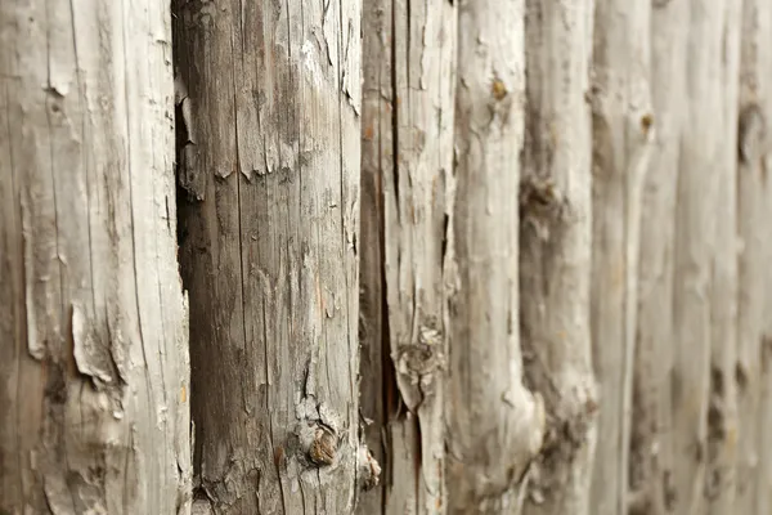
What is the depth value of the point at <13, 65> in millimeters? Format: JSON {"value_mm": 750}
Which of the two, the point at <618, 189> or the knot in wood seen at <421, 354>, is further from the camera? Format: JSON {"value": "point at <618, 189>"}
How far does the point at <670, 9> lie from the point of view of this shot in millimeters? Format: JSON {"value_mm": 1142}
Check: the point at <709, 404> nearer than 2000 mm to camera? Format: JSON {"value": true}
I'm wondering how far the knot in wood seen at <421, 354> is from the point at <709, 404>. (in millimeters) Format: JSON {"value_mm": 421}
